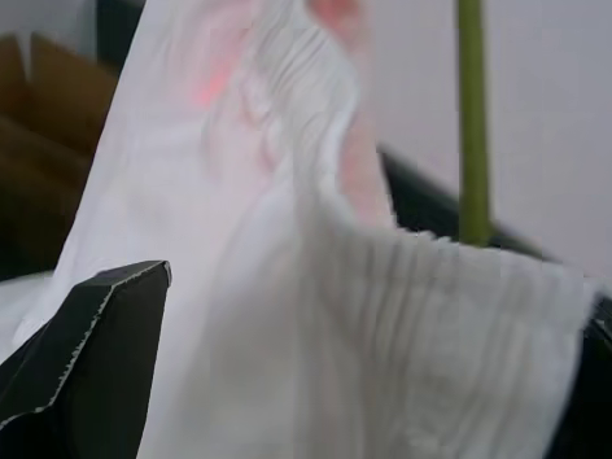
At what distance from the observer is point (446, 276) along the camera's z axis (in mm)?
67

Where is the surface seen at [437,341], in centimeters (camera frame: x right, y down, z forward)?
(1.7, 1.4, 6.7)

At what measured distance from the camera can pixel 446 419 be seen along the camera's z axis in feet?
0.220

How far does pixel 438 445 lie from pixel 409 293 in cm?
2.0

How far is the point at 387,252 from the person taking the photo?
7.1 centimetres

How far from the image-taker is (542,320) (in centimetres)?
6.6

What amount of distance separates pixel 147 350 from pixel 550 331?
0.063 m

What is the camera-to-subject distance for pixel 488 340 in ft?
0.214

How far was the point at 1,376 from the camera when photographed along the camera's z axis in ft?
0.198

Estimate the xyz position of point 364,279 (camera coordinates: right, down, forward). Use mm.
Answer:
(8, 7, 73)

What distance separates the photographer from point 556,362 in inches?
2.60

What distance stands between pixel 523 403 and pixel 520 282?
0.052 feet

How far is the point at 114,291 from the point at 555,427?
0.064 meters

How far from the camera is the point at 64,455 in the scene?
0.060 metres

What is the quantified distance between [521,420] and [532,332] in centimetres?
1.2

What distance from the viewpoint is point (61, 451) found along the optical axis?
0.060 metres

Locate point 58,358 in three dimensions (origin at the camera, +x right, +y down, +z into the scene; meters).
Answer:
(-0.031, 0.016, 0.062)
